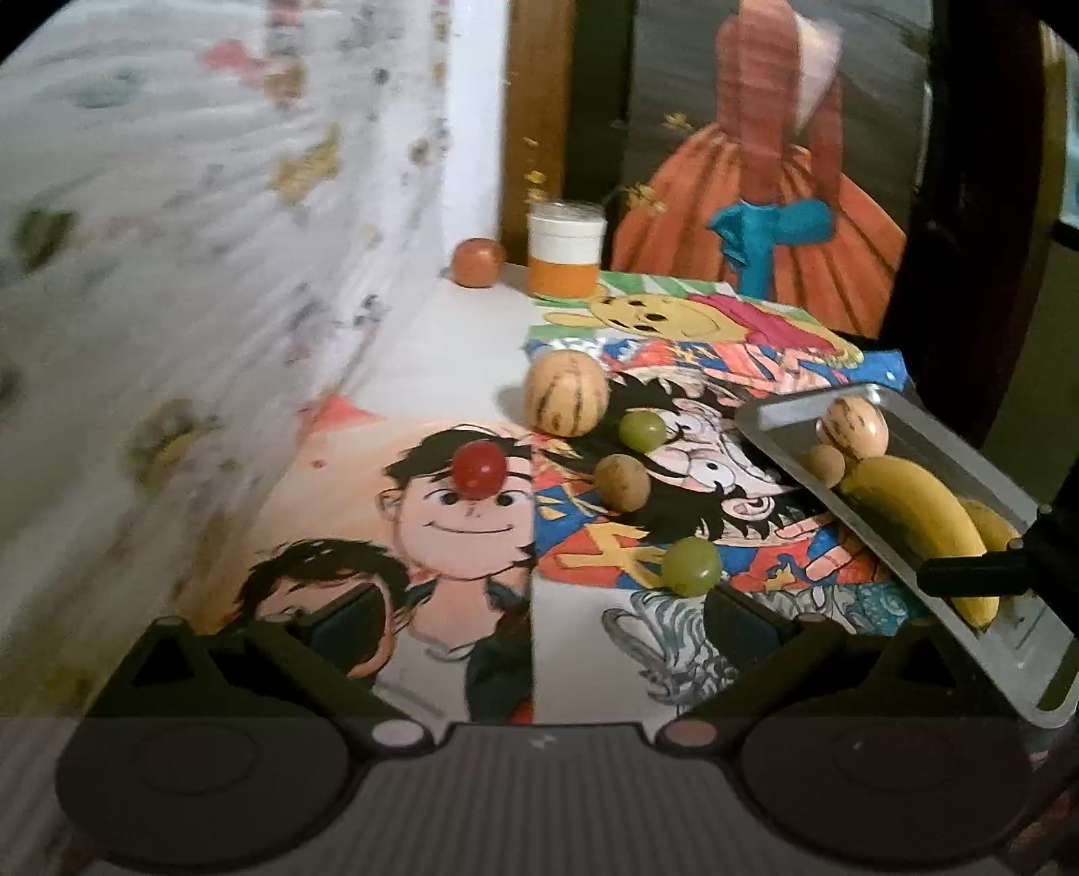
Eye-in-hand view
(1) Estimate depth: the patterned cloth. Answer in centimetres. Roughly is fine. Digits only.
Solution: 12
(2) The red grape width? Answer in centimetres. Roughly is fine. Digits only.
Solution: 3
(3) More than 1 centimetre wide: is that true of the brown fruit @ x=622, y=481?
Solution: yep
(4) Say which is nearer to the lens: the red grape or the metal tray.
Solution: red grape
(5) Which of the two, the orange-and-white jar or the striped tan fruit @ x=854, y=424, is further from the camera?
Solution: orange-and-white jar
